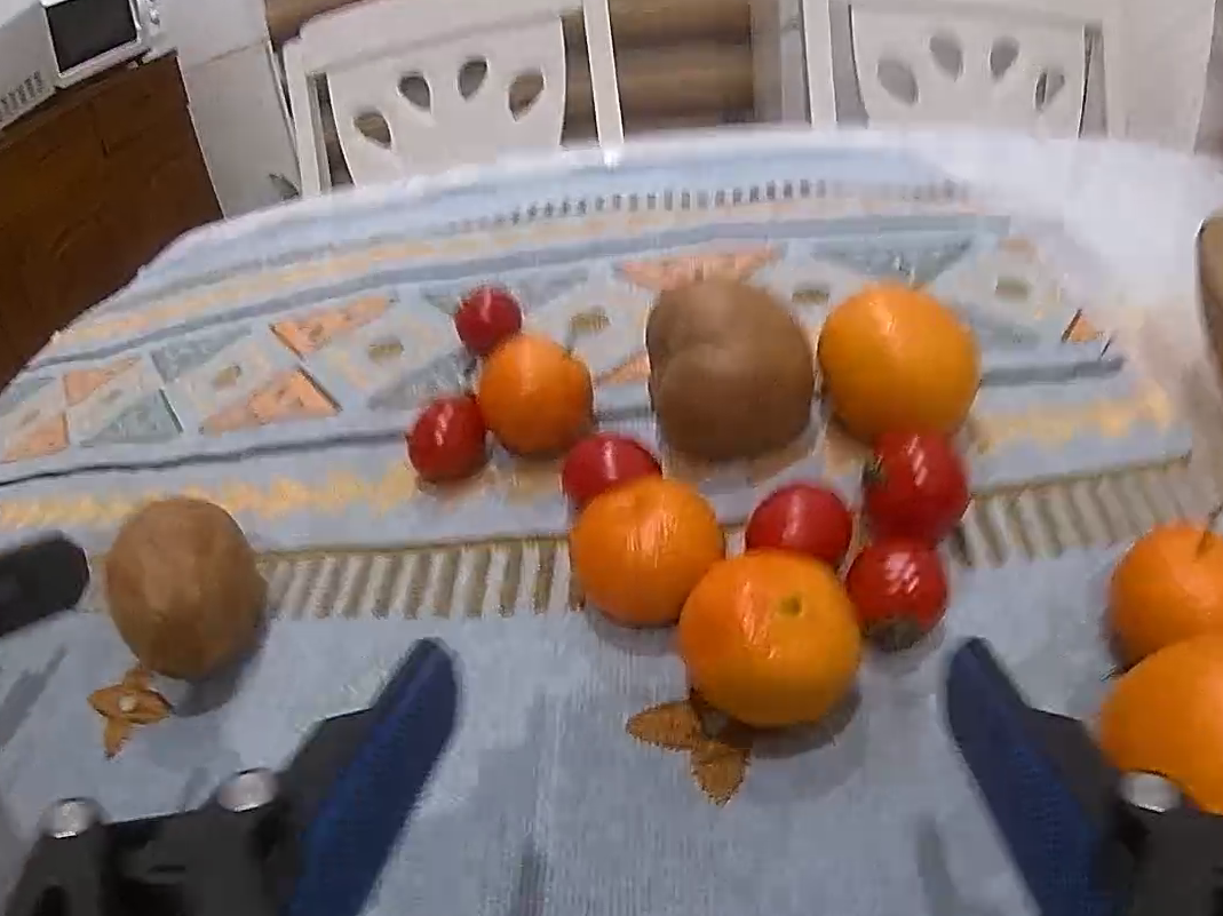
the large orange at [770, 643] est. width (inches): 1.7
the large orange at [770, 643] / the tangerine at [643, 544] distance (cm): 4.5
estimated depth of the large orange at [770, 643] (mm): 153
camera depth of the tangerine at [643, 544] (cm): 18.0
